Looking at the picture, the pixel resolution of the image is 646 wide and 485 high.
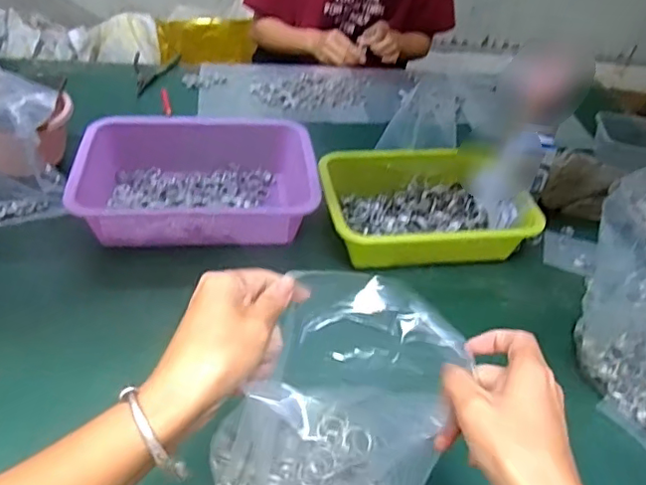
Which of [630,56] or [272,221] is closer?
[272,221]

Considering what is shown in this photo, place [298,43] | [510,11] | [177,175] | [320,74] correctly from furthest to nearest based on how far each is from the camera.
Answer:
[510,11] > [298,43] > [320,74] > [177,175]

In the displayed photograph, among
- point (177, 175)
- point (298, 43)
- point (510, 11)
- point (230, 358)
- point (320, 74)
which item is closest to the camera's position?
point (230, 358)

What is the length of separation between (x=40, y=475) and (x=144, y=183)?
23.52 inches

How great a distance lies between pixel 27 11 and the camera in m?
1.732

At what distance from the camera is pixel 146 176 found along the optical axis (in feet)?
2.730

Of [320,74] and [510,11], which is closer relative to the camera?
[320,74]

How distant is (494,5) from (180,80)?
4.884 ft

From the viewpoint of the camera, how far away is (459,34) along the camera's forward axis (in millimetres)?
2194

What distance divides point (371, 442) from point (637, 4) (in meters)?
2.315

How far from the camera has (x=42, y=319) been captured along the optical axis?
0.668 metres

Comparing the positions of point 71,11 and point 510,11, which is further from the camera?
point 510,11

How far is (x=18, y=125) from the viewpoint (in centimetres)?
70.4

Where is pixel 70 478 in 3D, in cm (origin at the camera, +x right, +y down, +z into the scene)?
(-11.7, 10.9, 26.7)

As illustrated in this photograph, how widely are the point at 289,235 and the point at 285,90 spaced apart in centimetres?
44.4

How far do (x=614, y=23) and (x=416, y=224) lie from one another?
6.362ft

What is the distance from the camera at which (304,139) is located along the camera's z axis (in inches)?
32.20

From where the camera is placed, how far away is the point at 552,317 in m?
0.699

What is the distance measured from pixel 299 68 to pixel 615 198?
0.776 m

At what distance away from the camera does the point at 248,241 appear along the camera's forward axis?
741 mm

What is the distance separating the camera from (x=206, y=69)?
113.6cm

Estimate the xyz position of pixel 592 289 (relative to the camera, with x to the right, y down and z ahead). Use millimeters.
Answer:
(259, 45, 556)

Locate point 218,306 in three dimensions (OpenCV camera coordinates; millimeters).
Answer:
(-61, 37, 334)
